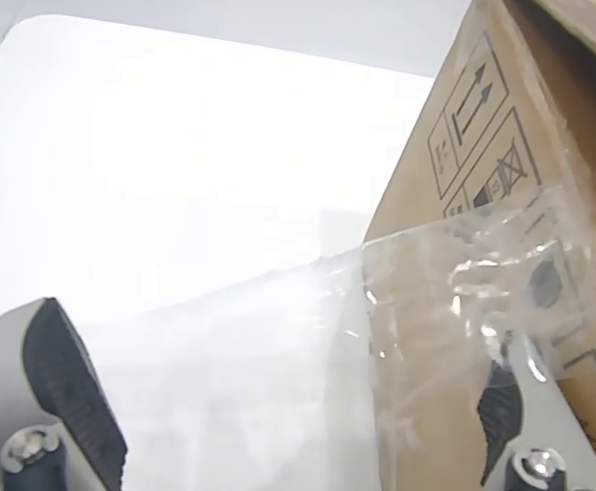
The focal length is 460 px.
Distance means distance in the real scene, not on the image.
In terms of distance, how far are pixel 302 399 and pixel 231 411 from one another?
0.037m

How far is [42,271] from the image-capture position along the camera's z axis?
250 mm

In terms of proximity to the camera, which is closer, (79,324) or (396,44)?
(79,324)

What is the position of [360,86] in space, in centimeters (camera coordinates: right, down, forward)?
(5.0, -12.6, 38.4)

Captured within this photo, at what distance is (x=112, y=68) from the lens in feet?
1.167

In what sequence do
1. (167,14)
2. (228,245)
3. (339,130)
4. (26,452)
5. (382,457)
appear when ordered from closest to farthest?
(26,452)
(382,457)
(228,245)
(339,130)
(167,14)

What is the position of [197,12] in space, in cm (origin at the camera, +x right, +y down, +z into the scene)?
(-31.8, -72.8, 152.3)

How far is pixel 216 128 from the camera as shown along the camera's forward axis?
334 millimetres

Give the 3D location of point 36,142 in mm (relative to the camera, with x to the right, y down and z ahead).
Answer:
(-172, -68, 304)

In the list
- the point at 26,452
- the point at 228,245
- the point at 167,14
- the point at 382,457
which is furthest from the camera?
the point at 167,14

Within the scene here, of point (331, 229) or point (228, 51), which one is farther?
point (228, 51)

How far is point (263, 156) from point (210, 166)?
0.037m

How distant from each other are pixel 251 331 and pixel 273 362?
0.021 m

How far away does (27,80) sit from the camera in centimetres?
33.7

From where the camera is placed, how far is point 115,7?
1.482 metres

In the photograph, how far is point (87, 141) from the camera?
0.310 m

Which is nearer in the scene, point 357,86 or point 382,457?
point 382,457

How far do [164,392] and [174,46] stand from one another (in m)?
0.283

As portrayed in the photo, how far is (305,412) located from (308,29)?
154.6cm

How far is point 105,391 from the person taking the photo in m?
0.216

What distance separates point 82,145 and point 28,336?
0.815 ft

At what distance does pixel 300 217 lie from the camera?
0.298 metres

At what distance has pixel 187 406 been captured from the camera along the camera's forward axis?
0.713 ft
